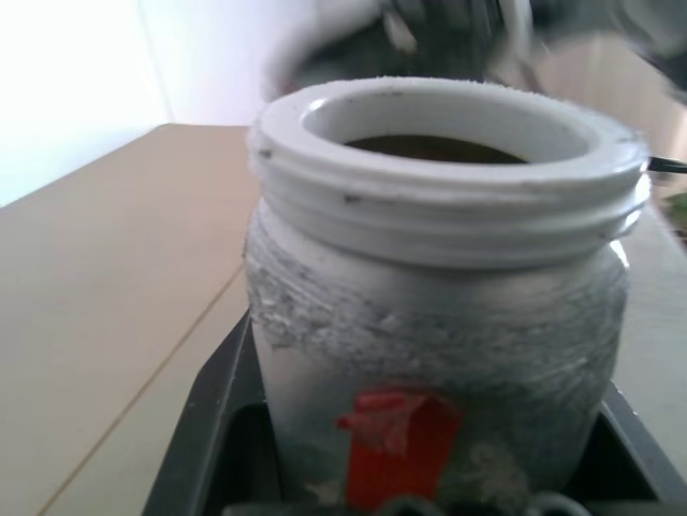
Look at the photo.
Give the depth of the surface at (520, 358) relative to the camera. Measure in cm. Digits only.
5.6
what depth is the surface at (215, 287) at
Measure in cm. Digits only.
38.2
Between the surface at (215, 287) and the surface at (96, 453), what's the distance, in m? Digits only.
0.162
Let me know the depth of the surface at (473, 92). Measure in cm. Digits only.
6.1
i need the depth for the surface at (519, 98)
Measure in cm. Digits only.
6.0
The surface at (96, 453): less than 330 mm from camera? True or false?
True.
